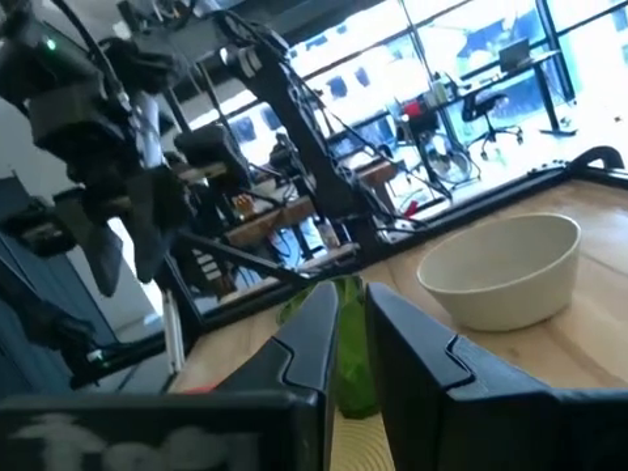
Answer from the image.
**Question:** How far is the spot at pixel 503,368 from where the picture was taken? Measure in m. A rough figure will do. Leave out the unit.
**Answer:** 0.06

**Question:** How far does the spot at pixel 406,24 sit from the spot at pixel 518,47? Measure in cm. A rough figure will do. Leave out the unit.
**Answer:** 104

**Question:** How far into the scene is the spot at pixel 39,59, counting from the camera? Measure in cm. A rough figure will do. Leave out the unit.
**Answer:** 29

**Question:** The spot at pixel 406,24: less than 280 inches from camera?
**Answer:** Yes

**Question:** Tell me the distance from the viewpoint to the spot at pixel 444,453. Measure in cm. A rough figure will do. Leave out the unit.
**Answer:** 6

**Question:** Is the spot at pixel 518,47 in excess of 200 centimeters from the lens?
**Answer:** Yes

